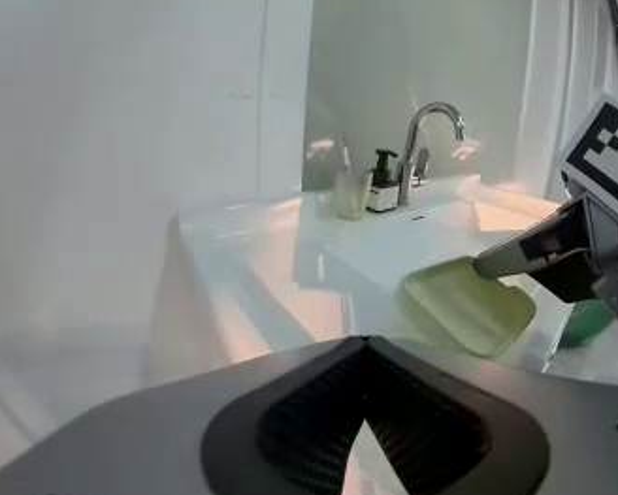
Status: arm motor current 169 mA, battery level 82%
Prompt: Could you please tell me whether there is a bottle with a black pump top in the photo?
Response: Yes, there is.

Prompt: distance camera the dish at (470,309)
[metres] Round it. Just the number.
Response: 0.22

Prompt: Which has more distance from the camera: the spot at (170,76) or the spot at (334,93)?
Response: spot at (334,93)

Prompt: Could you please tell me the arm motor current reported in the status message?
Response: 169 mA

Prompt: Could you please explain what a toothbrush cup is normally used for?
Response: It is normally used to hold toothbrushes upright by a sink.

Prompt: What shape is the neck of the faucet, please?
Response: Curved, like an arch

